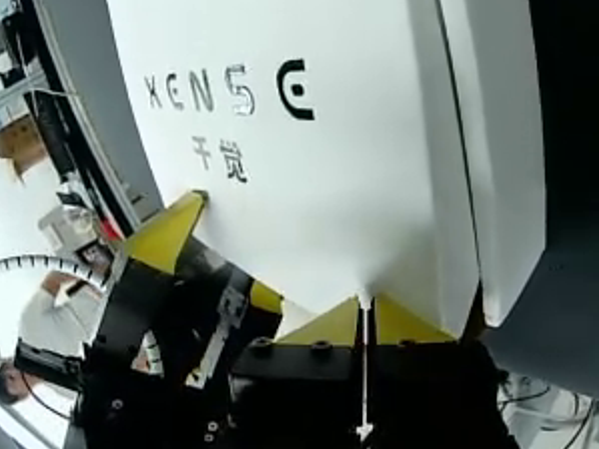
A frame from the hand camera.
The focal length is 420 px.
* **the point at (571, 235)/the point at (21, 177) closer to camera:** the point at (571, 235)
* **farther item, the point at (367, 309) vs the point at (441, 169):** the point at (367, 309)
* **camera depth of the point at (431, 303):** 9.9 cm
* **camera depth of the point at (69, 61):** 54.0 cm
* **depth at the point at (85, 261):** 289.0 cm
